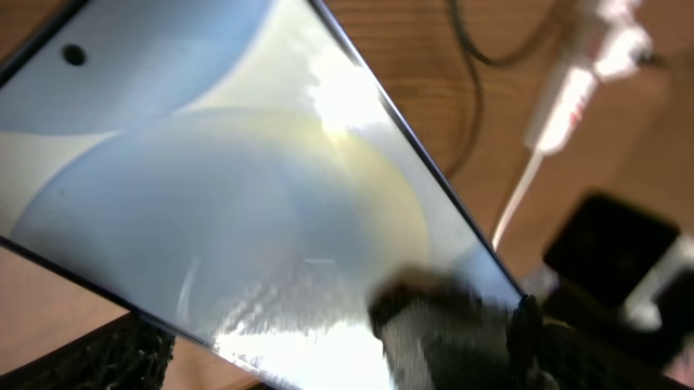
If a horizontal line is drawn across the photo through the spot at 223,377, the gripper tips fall above it.
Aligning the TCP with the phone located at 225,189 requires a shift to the left.
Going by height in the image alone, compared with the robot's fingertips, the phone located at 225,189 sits higher.
